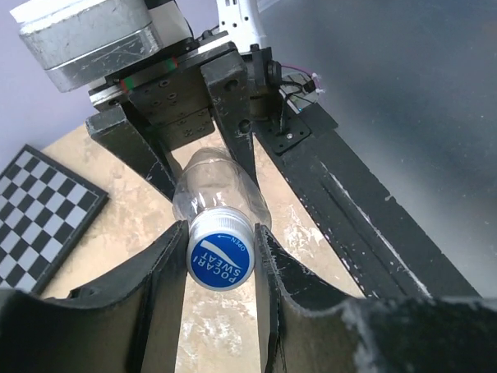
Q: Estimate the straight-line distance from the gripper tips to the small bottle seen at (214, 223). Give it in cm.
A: I'd put it at 1.6 cm.
